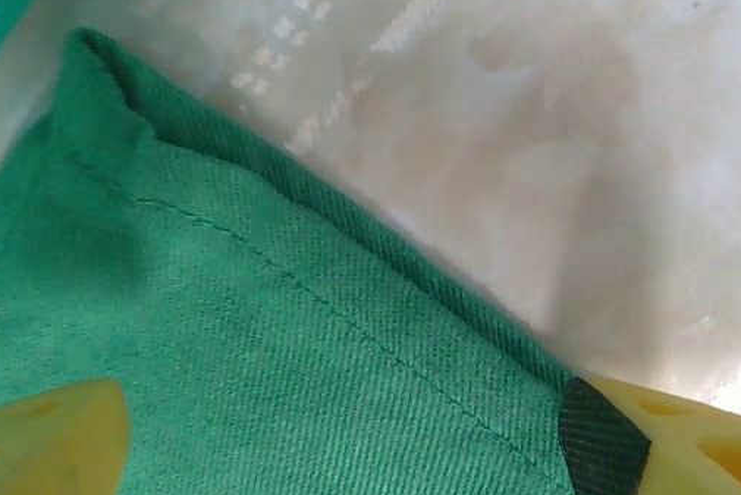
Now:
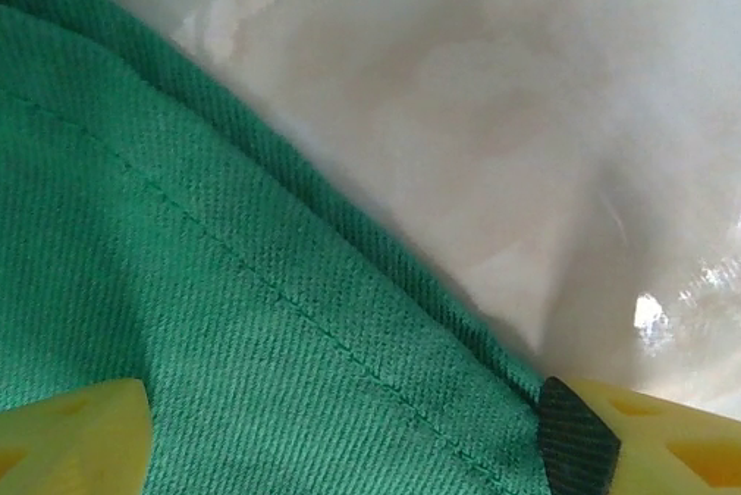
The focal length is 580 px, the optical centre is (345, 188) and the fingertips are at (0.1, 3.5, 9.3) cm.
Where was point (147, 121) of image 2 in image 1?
[283, 225]
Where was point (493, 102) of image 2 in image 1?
[572, 190]
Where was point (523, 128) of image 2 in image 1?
[600, 211]
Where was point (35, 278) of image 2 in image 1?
[193, 356]
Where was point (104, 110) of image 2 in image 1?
[250, 219]
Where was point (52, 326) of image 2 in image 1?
[205, 397]
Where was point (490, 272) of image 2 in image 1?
[585, 335]
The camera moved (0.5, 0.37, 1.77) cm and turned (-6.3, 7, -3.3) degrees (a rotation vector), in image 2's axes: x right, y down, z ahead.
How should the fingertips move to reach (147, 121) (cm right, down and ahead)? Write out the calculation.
In image 1: (283, 225)
Lens distortion: small
Without the rotation = (283, 225) rotated by (6.3, -7, 3.3) degrees = (210, 155)
Shift in x = 210 − 147 = 63 px
Pixels from centre = 210 − 345 = -135 px
Depth = (focal length × move right − pixels from centre × move ahead) ÷ shift = (580 × 0.5 − (-135) × 1.77) ÷ 63 = (290 − (-238.95)) ÷ 63 = 528.95 ÷ 63 = 8.4 cm
Right of the camera = (x − centre x) × depth ÷ focal length = (147 − 345) × 8.4 ÷ 580 = -2.9 cm
Down from the camera = (y − centre y) × depth ÷ focal length = (121 − 188) × 8.4 ÷ 580 = -1.0 cm
From the fingertips = (right, down, depth) − fingertips = (-2.9, -1.0, 8.4) − (0.1, 3.5, 9.3) = (-3.0, -4.5, -0.9) cm
If I closed now, would that point be between the fingertips? no
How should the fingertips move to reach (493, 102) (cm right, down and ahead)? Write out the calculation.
In image 1: (572, 190)
Lens distortion: small
Without the rotation = (572, 190) rotated by (6.3, -7, 3.3) degrees = (496, 138)
Shift in y = 138 − 102 = 36 px
Pixels from centre = 138 − 188 = -50 px
Depth = (focal length × move down − pixels from centre × move ahead) ÷ shift = (580 × 0.37 − (-50) × 1.77) ÷ 36 = (214.6 − (-88.5)) ÷ 36 = 303.1 ÷ 36 = 8.4 cm
Right of the camera = (x − centre x) × depth ÷ focal length = (493 − 345) × 8.4 ÷ 580 = 2.1 cm
Down from the camera = (y − centre y) × depth ÷ focal length = (102 − 188) × 8.4 ÷ 580 = -1.2 cm
From the fingertips = (right, down, depth) − fingertips = (2.1, -1.2, 8.4) − (0.1, 3.5, 9.3) = (2.0, -4.7, -0.9) cm
If I closed now, would that point be between the fingertips? no
